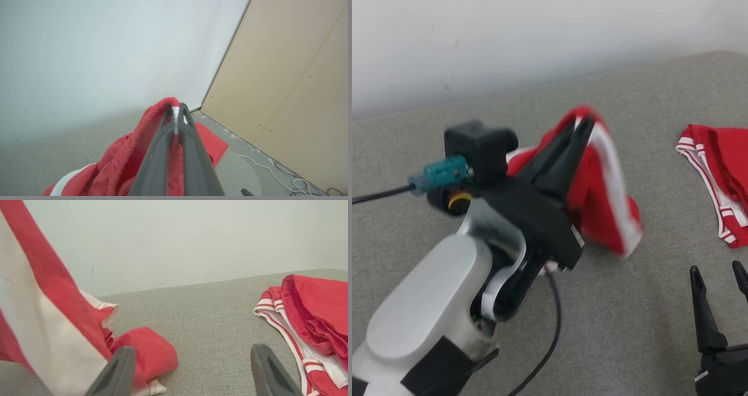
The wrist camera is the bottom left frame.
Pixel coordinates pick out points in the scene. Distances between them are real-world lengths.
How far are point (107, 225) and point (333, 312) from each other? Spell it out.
forty-eight centimetres
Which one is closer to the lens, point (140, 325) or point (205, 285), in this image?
point (140, 325)
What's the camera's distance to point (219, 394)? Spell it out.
twenty-three centimetres
